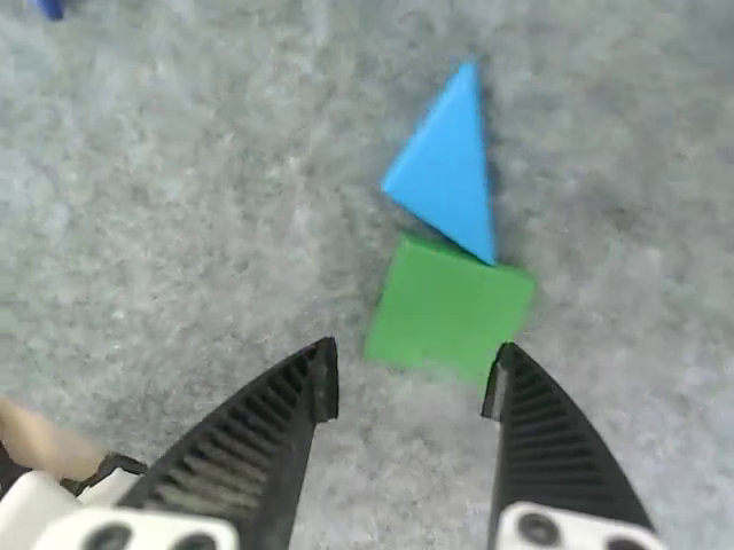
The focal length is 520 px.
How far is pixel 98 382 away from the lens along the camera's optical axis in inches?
6.06

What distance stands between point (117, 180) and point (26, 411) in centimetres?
8.2

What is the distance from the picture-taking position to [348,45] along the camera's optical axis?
118 mm

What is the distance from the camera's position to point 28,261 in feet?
0.454

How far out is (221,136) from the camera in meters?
0.126

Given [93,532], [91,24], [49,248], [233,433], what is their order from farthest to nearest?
[49,248] → [91,24] → [233,433] → [93,532]

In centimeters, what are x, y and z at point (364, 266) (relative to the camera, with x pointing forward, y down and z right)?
(14.0, -0.1, 0.1)

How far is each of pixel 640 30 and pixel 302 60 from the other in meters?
0.077

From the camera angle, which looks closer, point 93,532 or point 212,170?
point 93,532

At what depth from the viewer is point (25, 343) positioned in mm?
148

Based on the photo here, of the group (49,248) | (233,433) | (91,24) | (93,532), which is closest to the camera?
(93,532)

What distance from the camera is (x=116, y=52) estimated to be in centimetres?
11.8

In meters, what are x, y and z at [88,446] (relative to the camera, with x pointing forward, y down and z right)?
(0.163, 0.055, -0.085)

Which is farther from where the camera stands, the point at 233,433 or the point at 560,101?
the point at 560,101

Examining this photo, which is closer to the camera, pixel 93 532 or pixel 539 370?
pixel 93 532

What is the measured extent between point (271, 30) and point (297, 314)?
7.2 cm

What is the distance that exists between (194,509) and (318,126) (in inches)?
3.37

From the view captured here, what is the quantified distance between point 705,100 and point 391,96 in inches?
2.95

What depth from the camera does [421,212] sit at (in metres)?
0.126

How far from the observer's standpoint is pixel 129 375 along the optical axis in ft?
0.502

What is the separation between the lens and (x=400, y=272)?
0.433ft

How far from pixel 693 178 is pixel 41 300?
0.174 m

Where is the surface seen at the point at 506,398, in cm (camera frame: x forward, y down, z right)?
(10.9, 2.7, 3.0)
